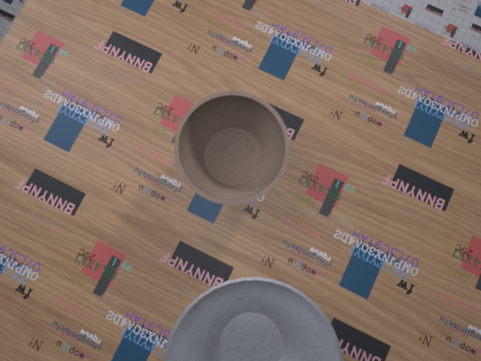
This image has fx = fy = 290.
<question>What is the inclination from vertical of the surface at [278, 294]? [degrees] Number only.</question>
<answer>37</answer>
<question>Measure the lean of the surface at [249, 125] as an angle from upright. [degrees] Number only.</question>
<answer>31</answer>
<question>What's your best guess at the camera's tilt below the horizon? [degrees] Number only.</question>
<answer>83</answer>
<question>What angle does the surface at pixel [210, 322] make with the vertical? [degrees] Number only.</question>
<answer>52</answer>
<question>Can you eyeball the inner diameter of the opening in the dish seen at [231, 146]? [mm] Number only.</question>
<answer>111</answer>
